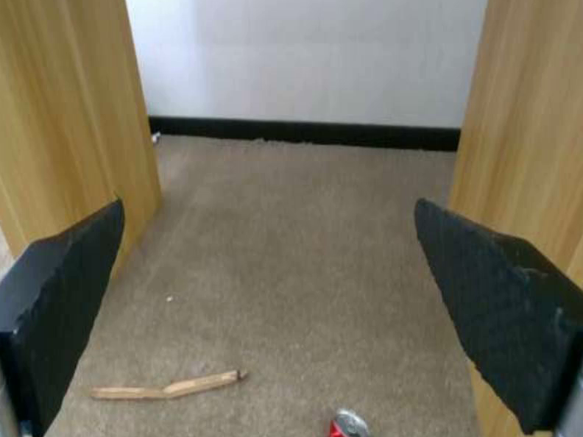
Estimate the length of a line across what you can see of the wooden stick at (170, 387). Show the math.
Real span ≈ 23.8 cm
Opposite edges: (95, 397), (242, 379)
Span in pixels = sqrt((242 - 95)^2 + (397 - 379)^2) = 148 px
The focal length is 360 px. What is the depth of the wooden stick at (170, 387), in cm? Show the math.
Distance from the camera = focal length * real span / span in pixels = 360 * 23.8 / 148 = 57.9 cm
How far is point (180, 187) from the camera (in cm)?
95.8
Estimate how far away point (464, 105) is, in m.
0.88
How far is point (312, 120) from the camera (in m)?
1.01
